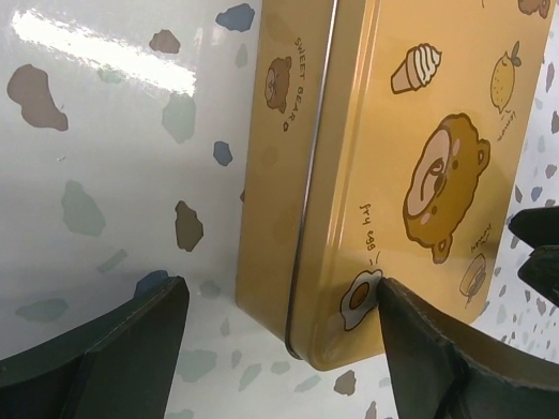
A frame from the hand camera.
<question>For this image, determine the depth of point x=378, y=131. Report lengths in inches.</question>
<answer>Point x=378, y=131 appears at a camera distance of 5.0 inches.</answer>
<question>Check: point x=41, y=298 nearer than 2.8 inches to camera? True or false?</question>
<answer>False</answer>
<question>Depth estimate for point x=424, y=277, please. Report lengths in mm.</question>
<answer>The camera is separated from point x=424, y=277 by 161 millimeters.</answer>
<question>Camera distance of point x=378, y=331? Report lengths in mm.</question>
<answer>Point x=378, y=331 is at a depth of 152 millimeters.</answer>
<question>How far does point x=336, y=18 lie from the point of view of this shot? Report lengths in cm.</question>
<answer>Measured from the camera, point x=336, y=18 is 12.3 centimeters away.</answer>
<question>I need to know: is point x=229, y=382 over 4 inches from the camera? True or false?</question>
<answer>True</answer>
